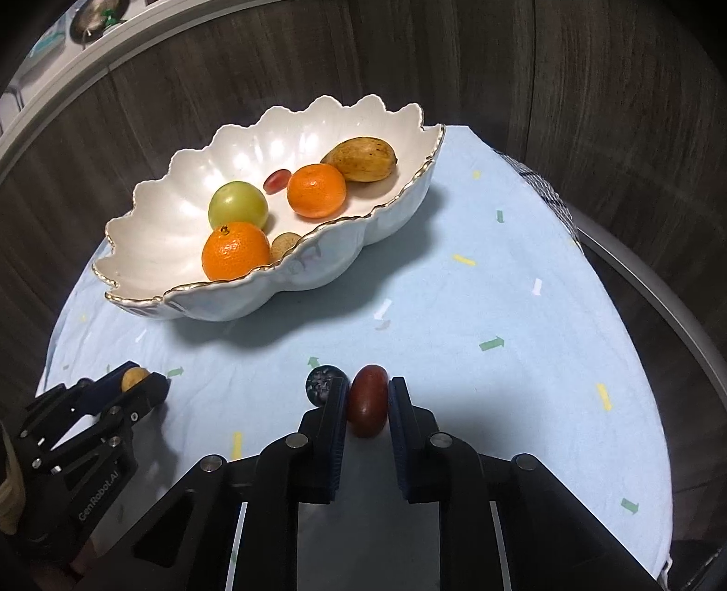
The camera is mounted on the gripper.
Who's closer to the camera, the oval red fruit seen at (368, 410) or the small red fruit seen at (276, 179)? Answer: The oval red fruit.
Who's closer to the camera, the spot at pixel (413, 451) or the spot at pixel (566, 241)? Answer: The spot at pixel (413, 451).
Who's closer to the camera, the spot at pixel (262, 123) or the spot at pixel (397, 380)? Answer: The spot at pixel (397, 380).
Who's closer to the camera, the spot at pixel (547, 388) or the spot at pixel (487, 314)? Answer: The spot at pixel (547, 388).
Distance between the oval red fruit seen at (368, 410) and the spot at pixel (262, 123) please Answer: 32.6 centimetres.
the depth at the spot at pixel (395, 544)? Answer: 8.5 centimetres.
